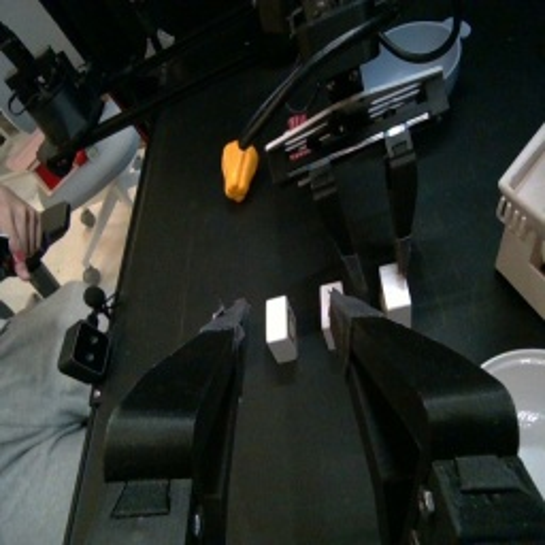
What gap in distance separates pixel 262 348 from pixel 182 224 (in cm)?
21.7

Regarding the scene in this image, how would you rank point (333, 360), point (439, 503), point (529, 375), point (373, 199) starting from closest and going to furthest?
point (439, 503), point (529, 375), point (333, 360), point (373, 199)

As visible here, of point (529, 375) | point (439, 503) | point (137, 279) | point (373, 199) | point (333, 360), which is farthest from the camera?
point (137, 279)

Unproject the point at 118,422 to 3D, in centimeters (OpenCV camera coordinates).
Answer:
(-3.3, 2.4, 7.2)

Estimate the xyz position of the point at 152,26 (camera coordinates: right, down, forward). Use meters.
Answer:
(-0.273, -0.422, 0.755)

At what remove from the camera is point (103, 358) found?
0.378 meters

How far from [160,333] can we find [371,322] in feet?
1.090

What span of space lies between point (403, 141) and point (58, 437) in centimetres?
52.3

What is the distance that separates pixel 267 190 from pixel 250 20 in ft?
1.485

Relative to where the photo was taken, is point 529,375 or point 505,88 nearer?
point 529,375

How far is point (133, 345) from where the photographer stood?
0.401m

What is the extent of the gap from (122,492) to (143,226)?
0.481m

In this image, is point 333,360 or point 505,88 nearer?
point 333,360

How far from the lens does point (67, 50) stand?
0.726m

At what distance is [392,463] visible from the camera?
0.103m

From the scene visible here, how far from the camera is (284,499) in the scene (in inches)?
10.50

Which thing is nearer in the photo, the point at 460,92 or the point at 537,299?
the point at 537,299

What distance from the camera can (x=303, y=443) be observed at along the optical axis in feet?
0.925

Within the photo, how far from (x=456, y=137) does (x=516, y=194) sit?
7.27 inches

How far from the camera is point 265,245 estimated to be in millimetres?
405

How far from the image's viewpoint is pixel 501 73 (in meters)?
0.406

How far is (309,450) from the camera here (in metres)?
0.278

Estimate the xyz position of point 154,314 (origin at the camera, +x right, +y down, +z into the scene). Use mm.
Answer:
(-146, 38, 414)
